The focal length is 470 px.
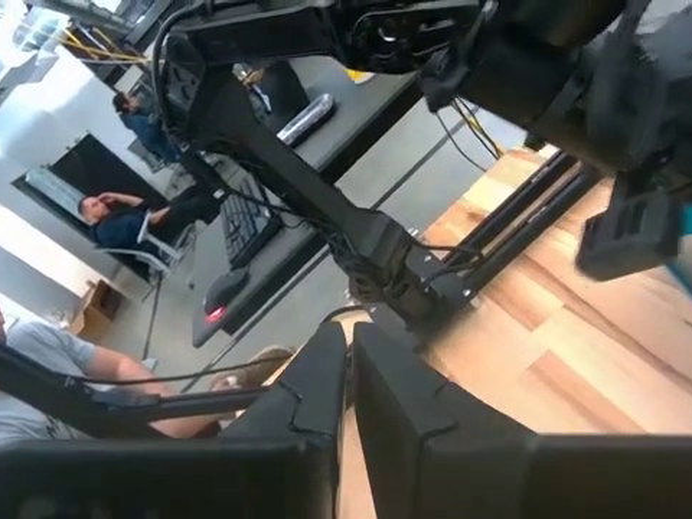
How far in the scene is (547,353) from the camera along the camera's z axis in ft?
1.585

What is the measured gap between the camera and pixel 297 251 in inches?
35.65

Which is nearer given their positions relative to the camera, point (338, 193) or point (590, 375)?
point (590, 375)

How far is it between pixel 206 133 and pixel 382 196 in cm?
229.2

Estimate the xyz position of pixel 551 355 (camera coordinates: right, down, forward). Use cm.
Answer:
(20.2, 9.5, 48.0)

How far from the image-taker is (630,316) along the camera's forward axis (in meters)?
0.452

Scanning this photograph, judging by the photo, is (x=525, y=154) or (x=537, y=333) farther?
(x=525, y=154)

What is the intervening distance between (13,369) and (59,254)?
16.138ft

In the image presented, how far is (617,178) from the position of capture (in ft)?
0.972

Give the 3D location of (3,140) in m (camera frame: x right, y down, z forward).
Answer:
(-3.321, -1.157, 4.218)

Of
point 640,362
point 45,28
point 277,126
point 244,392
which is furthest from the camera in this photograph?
point 45,28

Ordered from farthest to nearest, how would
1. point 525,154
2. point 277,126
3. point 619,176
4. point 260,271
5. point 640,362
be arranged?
point 277,126, point 260,271, point 525,154, point 640,362, point 619,176

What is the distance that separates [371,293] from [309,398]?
0.507 m

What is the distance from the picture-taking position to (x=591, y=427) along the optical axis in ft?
1.353

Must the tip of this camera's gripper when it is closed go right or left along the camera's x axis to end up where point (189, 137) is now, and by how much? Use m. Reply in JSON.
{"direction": "left", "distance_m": 0.154}

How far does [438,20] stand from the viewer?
9.99 inches

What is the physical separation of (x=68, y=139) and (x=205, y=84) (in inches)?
193.44

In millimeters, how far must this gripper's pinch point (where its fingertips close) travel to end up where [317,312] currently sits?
708

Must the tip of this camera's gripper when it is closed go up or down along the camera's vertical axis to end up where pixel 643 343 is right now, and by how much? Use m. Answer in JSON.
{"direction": "down", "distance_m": 0.054}

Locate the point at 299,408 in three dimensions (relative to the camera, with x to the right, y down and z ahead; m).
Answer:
(-0.007, 0.021, 0.064)

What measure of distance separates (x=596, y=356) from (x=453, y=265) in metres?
0.216

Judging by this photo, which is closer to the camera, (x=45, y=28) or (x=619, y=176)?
(x=619, y=176)

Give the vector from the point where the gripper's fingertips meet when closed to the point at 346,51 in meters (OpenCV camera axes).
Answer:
(-0.001, -0.150, 0.185)

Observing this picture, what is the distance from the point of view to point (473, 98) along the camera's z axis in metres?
0.286

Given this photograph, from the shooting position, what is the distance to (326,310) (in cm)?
79.7

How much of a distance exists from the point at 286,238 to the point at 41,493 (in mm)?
917

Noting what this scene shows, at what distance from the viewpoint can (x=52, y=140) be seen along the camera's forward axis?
14.328 ft
